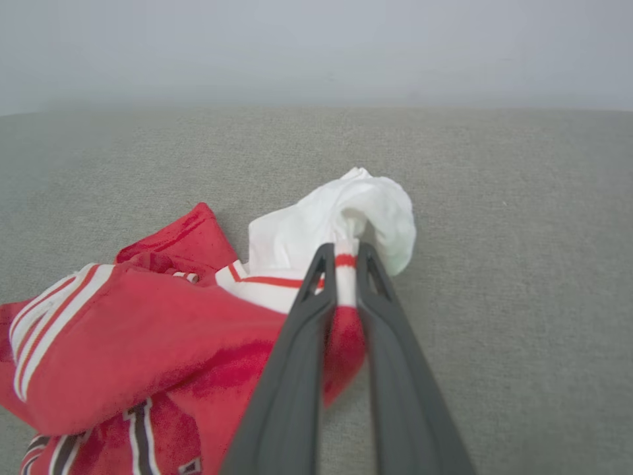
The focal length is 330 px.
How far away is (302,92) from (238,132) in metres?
0.208

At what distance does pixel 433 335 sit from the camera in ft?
0.688

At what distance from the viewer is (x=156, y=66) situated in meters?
0.534

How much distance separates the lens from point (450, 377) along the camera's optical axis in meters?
0.196

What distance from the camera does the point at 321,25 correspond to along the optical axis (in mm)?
426

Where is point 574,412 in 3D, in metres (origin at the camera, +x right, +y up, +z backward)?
(0.154, -0.105, -0.176)

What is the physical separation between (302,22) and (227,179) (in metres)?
0.267

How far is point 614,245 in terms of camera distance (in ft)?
0.729

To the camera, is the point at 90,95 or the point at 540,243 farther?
the point at 90,95

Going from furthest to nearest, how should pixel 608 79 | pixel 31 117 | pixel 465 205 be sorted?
pixel 31 117, pixel 608 79, pixel 465 205

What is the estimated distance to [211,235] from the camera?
0.856 ft

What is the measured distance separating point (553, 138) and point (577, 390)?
0.231 meters

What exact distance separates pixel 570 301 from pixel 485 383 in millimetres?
86

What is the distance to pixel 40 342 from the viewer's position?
0.598ft

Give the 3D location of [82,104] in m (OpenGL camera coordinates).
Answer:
(-0.454, 0.259, -0.641)

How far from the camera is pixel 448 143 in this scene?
30.3 centimetres

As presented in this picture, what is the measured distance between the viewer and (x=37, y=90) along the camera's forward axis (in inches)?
24.95

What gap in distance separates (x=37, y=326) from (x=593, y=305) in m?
0.352

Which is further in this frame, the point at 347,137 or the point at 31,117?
the point at 31,117

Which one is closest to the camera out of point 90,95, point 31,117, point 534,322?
point 534,322

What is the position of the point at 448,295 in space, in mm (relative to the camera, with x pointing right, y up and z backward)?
(93, -41, -221)

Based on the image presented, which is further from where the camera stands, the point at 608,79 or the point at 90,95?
the point at 90,95

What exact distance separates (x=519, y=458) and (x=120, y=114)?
53.4cm
